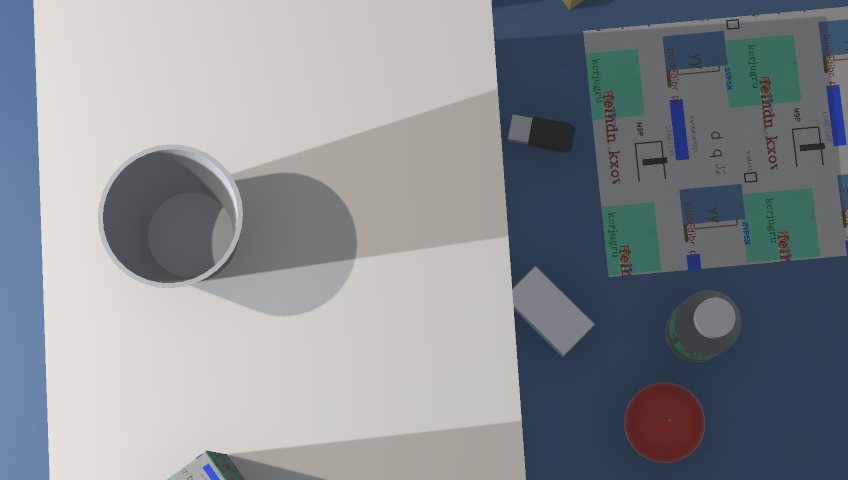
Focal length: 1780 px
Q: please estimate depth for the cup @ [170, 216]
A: 3.7 ft
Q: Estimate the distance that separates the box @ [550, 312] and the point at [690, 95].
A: 0.7 ft
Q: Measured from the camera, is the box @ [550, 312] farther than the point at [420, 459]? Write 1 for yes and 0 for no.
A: 1
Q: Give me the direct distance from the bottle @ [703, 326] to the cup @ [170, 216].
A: 1.4 ft
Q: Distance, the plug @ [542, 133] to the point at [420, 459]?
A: 1.4 ft
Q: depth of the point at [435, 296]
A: 3.7 ft
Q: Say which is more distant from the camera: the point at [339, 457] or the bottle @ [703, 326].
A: the bottle @ [703, 326]
